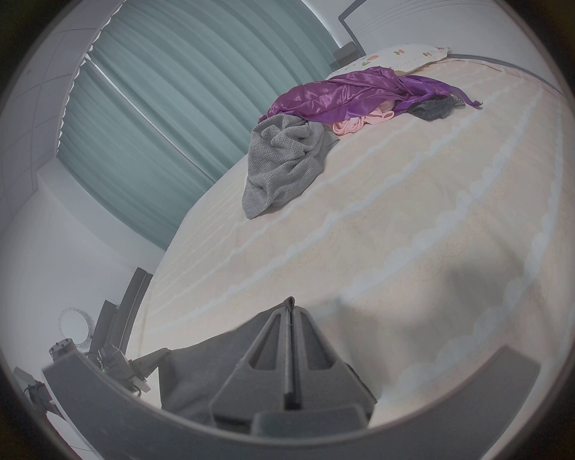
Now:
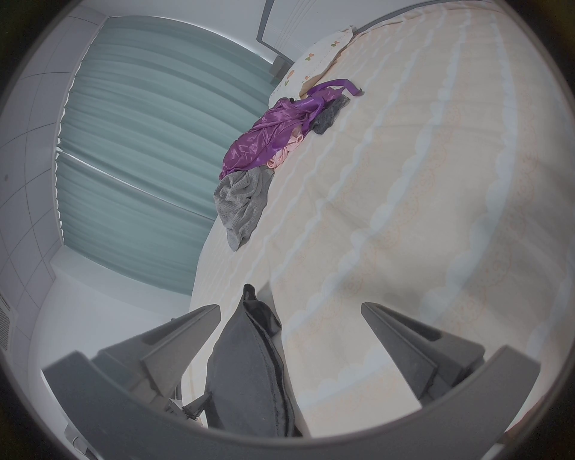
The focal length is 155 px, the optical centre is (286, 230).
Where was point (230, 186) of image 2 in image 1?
[282, 128]
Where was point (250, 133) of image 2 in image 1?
[325, 84]
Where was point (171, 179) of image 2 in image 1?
[188, 121]
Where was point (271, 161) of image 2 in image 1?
[339, 125]
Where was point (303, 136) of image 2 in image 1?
[394, 114]
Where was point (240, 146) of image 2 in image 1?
[308, 92]
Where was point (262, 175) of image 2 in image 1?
[324, 135]
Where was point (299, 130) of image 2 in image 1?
[390, 106]
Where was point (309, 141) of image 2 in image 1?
[409, 122]
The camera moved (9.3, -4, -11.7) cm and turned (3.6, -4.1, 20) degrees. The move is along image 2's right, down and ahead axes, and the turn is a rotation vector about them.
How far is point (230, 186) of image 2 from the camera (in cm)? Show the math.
Same point in image 1: (282, 128)
Lens distortion: too large to triangulate
Depth by eye: about 37.9 cm
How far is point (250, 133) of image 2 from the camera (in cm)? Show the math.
Same point in image 1: (325, 84)
Lens distortion: too large to triangulate
Depth by eye: about 38.9 cm
